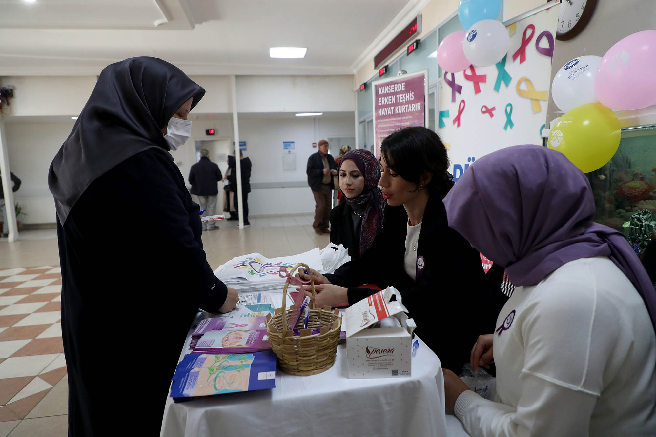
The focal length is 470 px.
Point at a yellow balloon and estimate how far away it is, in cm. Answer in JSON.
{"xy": [586, 136], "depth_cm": 164.3}
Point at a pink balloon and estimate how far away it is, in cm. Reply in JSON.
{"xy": [452, 53], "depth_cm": 286.4}
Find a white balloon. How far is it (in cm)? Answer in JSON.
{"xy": [575, 83], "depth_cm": 172.6}
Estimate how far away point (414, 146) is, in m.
1.349
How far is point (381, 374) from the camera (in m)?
0.945
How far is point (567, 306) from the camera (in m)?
0.838
